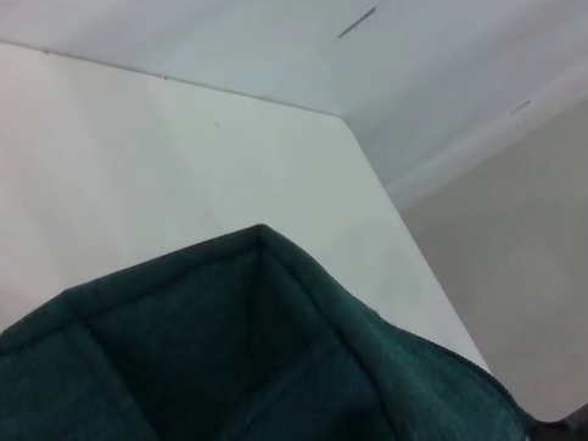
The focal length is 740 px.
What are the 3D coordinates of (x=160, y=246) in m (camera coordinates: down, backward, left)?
(0.017, -0.474, 0.086)

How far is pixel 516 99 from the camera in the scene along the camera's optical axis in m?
1.164

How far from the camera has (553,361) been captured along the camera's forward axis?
143.6 centimetres

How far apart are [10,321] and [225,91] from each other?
1.238 ft

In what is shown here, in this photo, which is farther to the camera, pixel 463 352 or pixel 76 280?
pixel 463 352

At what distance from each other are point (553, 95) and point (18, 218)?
104.7 cm

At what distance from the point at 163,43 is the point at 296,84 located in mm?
214

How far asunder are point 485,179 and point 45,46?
1.091 metres

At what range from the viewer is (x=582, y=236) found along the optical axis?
1392mm

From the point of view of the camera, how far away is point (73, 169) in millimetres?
445

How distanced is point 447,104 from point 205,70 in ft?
1.630

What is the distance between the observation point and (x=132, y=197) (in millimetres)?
477

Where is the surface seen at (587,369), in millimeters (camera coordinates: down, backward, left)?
(277, -1418, -544)

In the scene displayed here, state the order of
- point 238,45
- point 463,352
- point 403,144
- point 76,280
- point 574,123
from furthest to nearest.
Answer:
point 574,123, point 403,144, point 463,352, point 238,45, point 76,280

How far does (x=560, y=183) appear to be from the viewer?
4.570 ft

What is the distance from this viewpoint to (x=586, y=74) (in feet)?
4.009

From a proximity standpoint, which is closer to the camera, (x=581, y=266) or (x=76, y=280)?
(x=76, y=280)

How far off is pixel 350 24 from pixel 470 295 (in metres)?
0.917

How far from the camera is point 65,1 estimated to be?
1.472ft

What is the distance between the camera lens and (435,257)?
4.872 feet

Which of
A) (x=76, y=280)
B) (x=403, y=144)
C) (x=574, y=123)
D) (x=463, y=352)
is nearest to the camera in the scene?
(x=76, y=280)

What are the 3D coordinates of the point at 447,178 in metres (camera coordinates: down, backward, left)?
(-0.081, -1.431, -0.292)

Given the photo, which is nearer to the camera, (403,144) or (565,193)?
(403,144)
